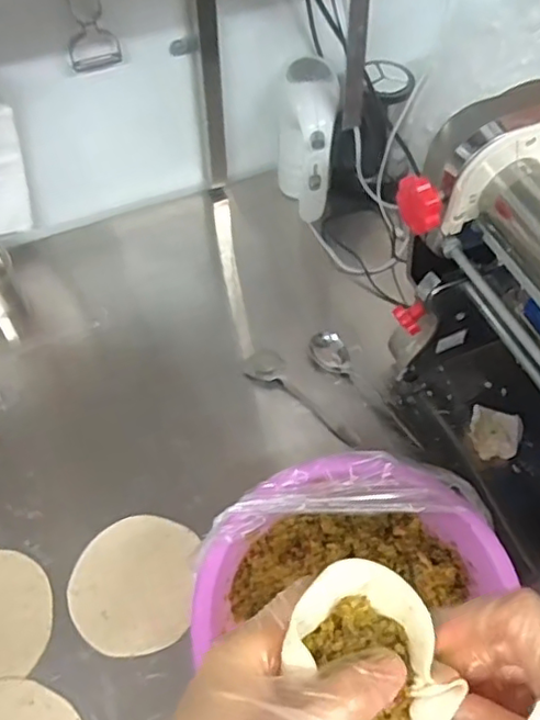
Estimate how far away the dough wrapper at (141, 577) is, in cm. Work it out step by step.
Opposite edges: (135, 515), (135, 657)
Actual size ≈ 13.8 cm
Size in pixels = 657 − 515 = 142 px
Focal length ≈ 660 px
Depth = focal length × actual size / size in pixels = 660 × 13.8 / 142 = 64.1 cm
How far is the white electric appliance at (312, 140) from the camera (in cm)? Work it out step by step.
Opposite edges: (319, 58), (303, 221)
Actual size ≈ 21.9 cm
Size in pixels = √((319 − 303)² + (221 − 58)²) = 164 px
Depth = focal length × actual size / size in pixels = 660 × 21.9 / 164 = 88.1 cm
